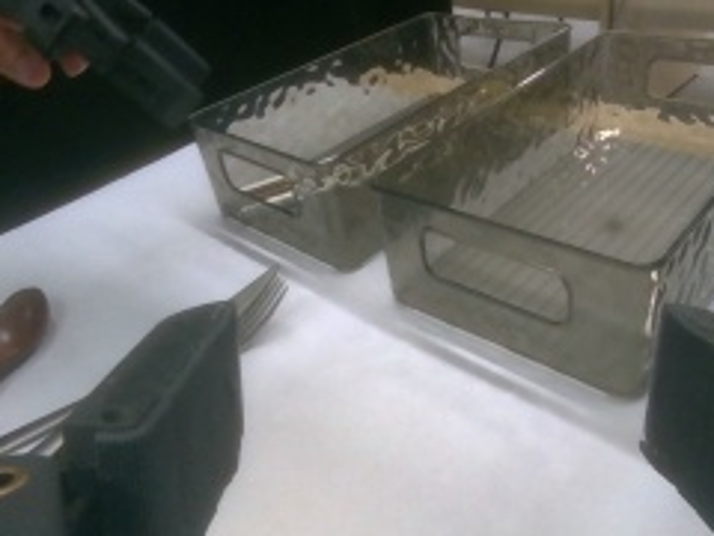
Operator: How far is the spot at x=266, y=293 from where the picture was taken?
Robot: 399 millimetres
Operator: How far is the spot at x=388, y=102 from where the picture was taken?
Robot: 595 millimetres
Operator: How far is the spot at x=441, y=477 from where the picture was taken?
Robot: 272 millimetres
Operator: How far is the spot at x=117, y=474 from where the picture was taken?
Robot: 65 millimetres
Operator: How far is the spot at x=307, y=388 from where the picture was taken?
Robot: 332 millimetres
Operator: How far is the spot at x=307, y=469 from where the picture was taken?
Robot: 289 millimetres
Operator: What's the camera depth reading for the spot at x=1, y=156?
Robot: 761 millimetres
Operator: distance the spot at x=1, y=156 and the spot at x=307, y=388
Robot: 604 millimetres
